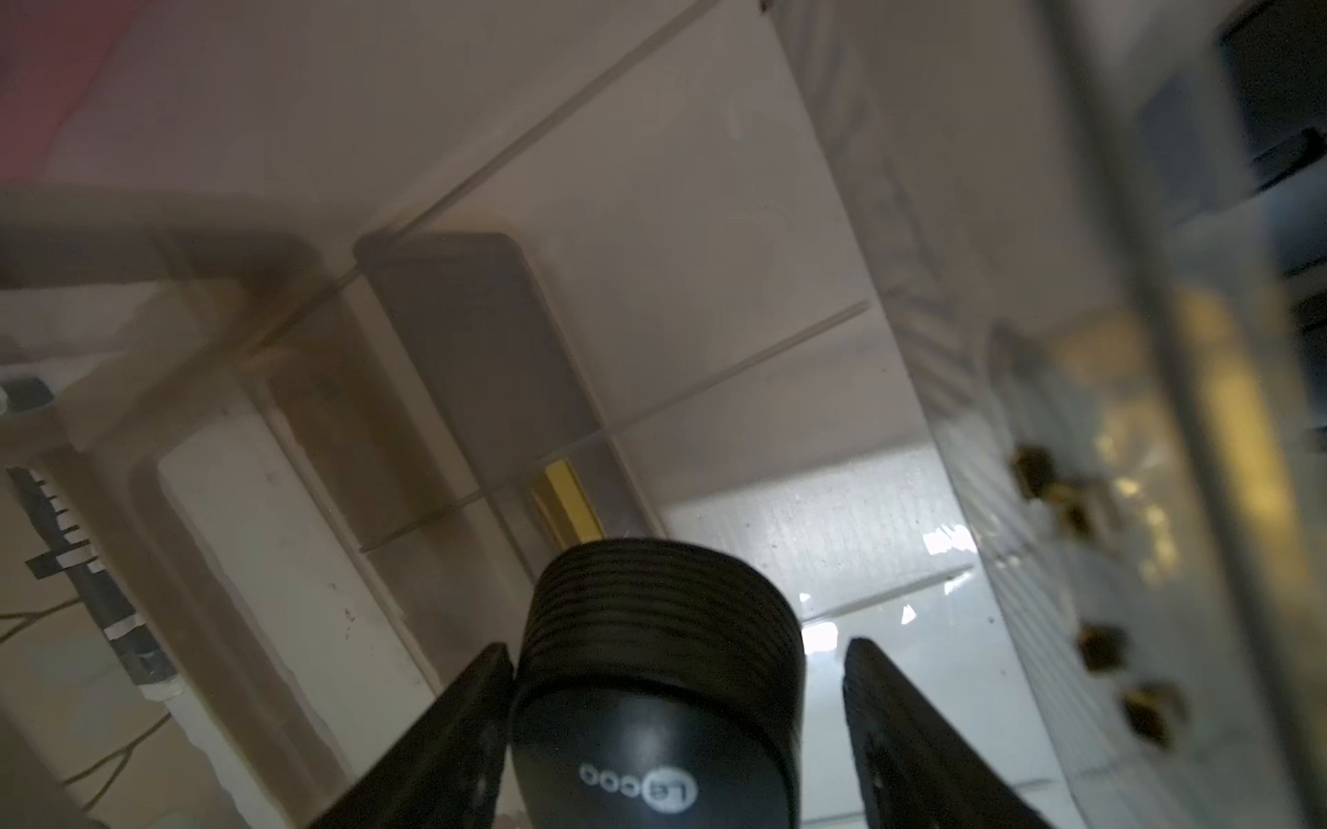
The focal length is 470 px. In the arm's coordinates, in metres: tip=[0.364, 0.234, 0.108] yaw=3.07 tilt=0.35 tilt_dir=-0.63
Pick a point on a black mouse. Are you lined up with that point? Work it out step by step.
Black mouse: pixel (661, 689)
Spot straight below the gripper: (672, 673)
Offset right in the picture ~ 0.004 m
Offset up in the picture ~ 0.015 m (measured in the arm's xy plane; from this camera angle, the point appears below the landing spot)
Picture right, in the arm's axes = (cos(yaw), sin(yaw)) = (cos(3.07), sin(3.07)) = (-0.997, 0.072)
Picture up, in the arm's axes = (-sin(yaw), cos(yaw)) = (-0.072, -0.997)
Move = offset right * picture right + offset up * picture up = 0.004 * (-0.997, 0.072) + 0.015 * (-0.072, -0.997) = (-0.005, -0.015) m
New position = tip + move = (0.364, 0.234) + (-0.005, -0.015) = (0.359, 0.219) m
Distance to move = sqrt((-0.005)**2 + (-0.015)**2) = 0.016 m
Lined up (within 0.02 m)? 0.016 < 0.02, so yes
